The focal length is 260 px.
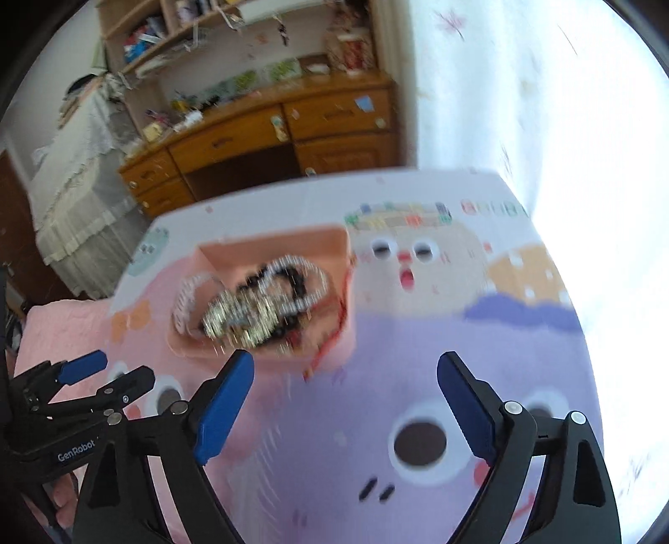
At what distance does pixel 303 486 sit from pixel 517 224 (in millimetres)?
368

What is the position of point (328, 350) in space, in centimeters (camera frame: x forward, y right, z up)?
(18.0, -1.3, -4.4)

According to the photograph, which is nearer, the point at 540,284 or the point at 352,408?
the point at 352,408

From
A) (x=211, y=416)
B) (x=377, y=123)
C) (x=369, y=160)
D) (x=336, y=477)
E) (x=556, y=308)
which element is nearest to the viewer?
(x=211, y=416)

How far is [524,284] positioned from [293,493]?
29.4 cm

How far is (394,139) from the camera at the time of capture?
29.31 inches

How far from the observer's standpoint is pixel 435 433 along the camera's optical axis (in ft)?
0.55

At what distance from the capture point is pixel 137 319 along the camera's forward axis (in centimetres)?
28.2

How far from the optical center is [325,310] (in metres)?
0.24

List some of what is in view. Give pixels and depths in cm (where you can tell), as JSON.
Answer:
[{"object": "peach-coloured tray", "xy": [293, 243], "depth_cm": 26.3}, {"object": "bright curtained window", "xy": [544, 105]}, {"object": "wooden desk", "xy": [268, 134], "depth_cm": 72.4}]

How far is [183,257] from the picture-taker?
335 mm

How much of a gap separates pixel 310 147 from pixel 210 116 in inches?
16.37

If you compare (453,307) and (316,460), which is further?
(453,307)

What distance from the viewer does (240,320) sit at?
0.23 m

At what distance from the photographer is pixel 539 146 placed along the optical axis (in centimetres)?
20.4

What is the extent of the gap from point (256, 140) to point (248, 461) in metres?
0.89

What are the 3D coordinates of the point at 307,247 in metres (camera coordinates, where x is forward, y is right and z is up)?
(0.268, -0.040, 0.043)

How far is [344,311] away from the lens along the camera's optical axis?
19.1cm
